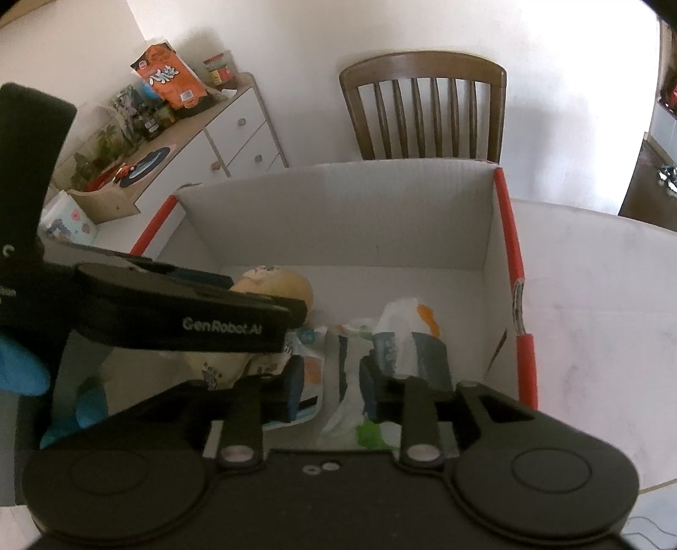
Which one is closer up, the spot at (556, 296) or the spot at (314, 155)?
(1) the spot at (556, 296) (2) the spot at (314, 155)
Answer:
(1)
Compute the depth of the spot at (356, 268) in camera coordinates.
(1) 48.3 cm (2) 28.9 cm (3) 80.6 cm
Answer:
(2)
Estimate the real-world distance between the spot at (467, 367) and the spot at (282, 438).
(1) 40.8 cm (2) 24.3 cm (3) 14.4 cm (4) 68.7 cm
Answer:
(3)
